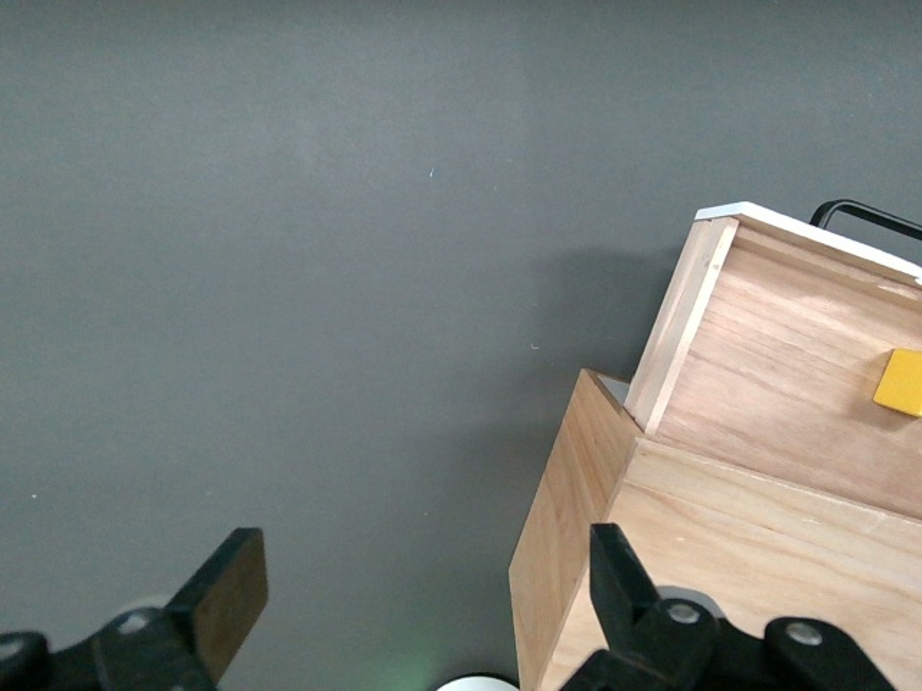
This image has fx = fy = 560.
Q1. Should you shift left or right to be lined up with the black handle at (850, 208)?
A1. right

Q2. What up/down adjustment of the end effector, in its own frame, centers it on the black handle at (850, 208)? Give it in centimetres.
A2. up by 15.0

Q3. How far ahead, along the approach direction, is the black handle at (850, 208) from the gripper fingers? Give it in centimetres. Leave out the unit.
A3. 28.1

